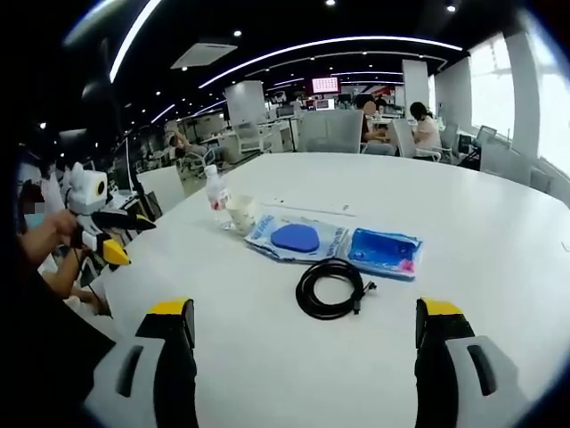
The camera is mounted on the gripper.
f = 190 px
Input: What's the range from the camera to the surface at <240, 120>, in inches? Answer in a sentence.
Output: The estimated depth of the surface at <240, 120> from the camera is 195.5 in.
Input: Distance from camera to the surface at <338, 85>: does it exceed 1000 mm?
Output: yes
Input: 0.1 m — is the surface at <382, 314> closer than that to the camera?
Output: no
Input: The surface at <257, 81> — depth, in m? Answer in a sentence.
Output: The distance between the lens and the surface at <257, 81> is 4.942 m.
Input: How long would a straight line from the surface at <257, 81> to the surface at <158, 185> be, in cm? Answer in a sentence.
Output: The Euclidean distance from the surface at <257, 81> to the surface at <158, 185> measures 520.4 cm.
